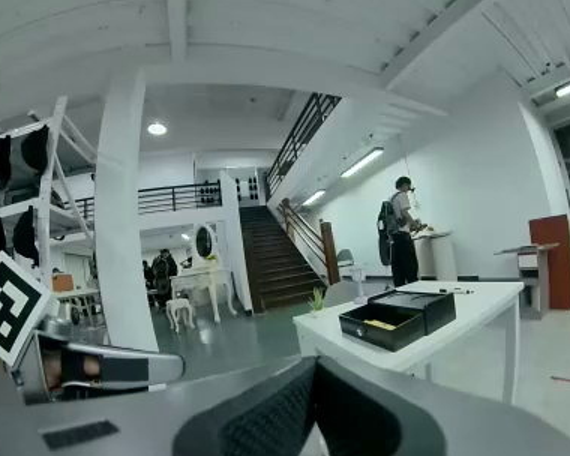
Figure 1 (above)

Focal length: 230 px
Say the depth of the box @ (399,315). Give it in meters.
~0.57 m
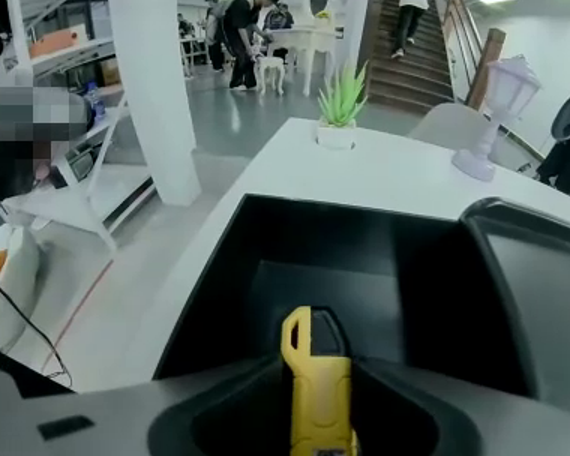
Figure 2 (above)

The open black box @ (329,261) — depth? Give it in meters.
~0.15 m
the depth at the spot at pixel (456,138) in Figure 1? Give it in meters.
~2.55 m
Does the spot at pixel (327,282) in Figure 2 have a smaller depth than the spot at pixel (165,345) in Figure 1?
yes
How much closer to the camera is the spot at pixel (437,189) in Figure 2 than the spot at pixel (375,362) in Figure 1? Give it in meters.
0.17 m
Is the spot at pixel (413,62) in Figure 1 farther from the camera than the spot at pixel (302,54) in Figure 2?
no
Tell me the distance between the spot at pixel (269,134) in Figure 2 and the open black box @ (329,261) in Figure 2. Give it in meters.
~1.81 m
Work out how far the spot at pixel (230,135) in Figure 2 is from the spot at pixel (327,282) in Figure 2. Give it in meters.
~1.85 m
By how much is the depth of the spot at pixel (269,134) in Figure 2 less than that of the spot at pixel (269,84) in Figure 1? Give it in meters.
0.27 m
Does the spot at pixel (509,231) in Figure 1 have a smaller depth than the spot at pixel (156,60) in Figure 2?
no
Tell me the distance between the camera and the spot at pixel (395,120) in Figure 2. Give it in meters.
~2.19 m
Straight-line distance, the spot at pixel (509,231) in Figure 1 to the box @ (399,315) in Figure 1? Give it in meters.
~2.77 m
